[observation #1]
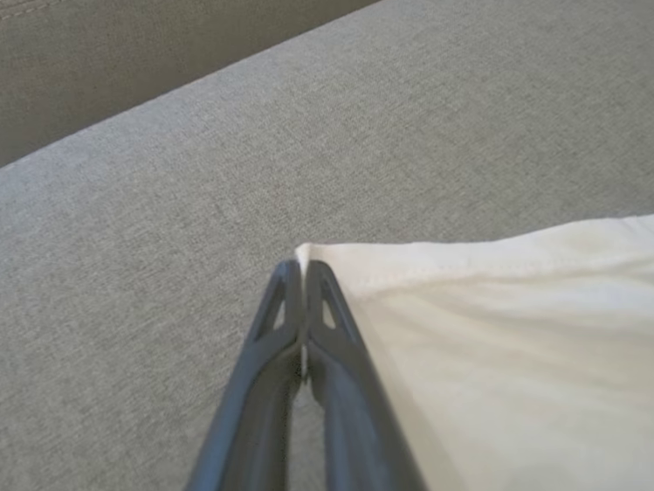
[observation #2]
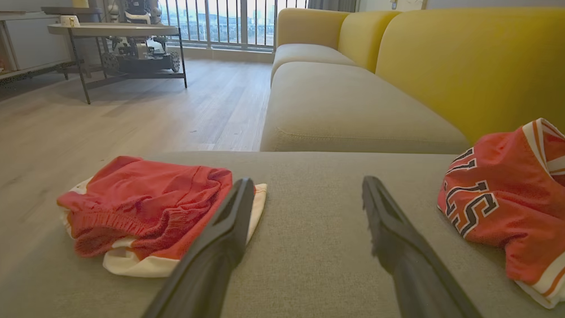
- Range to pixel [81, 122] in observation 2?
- 161.9 cm
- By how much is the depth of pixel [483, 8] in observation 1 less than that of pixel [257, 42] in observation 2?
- 360.9 cm
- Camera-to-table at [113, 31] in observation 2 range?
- 178.1 cm
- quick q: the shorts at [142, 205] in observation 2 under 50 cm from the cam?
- Yep
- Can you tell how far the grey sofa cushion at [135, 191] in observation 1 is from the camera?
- 14.2 cm
